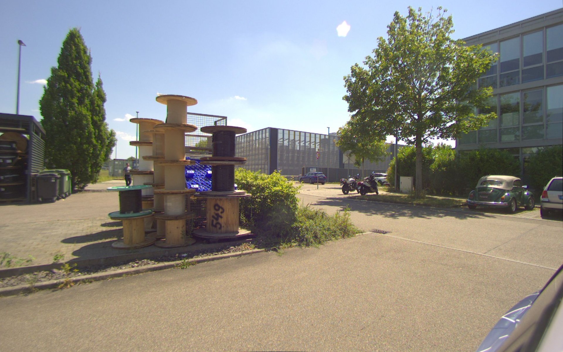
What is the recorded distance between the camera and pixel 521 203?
39.5ft

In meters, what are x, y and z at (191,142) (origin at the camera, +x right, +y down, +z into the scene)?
(-2.44, -0.82, 8.19)

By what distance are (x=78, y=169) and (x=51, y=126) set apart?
102 inches

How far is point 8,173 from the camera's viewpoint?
12132 millimetres

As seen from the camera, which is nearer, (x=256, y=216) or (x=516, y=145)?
(x=256, y=216)

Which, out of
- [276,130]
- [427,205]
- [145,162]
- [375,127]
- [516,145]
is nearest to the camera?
[145,162]

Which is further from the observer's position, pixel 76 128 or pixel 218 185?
pixel 76 128

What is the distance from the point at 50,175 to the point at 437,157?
2101 cm

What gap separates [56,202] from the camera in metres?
12.3

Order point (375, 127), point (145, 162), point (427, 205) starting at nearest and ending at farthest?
point (145, 162) < point (427, 205) < point (375, 127)

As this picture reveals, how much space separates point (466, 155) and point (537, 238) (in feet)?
41.3

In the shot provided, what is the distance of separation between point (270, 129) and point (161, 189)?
45759 millimetres

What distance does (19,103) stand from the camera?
16.4m

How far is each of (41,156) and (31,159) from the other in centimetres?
188

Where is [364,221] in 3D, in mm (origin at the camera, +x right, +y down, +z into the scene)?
(2684, 1446, 8982)

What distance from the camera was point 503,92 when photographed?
1983cm

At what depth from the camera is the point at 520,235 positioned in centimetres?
731

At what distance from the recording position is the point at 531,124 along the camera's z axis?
18.7 metres

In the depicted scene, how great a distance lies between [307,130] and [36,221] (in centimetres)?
4968

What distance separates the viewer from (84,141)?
1867 centimetres

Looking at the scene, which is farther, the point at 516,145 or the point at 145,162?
the point at 516,145

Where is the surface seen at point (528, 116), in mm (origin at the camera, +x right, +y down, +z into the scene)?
(16139, -3460, 18742)

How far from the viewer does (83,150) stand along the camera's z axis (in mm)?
16793
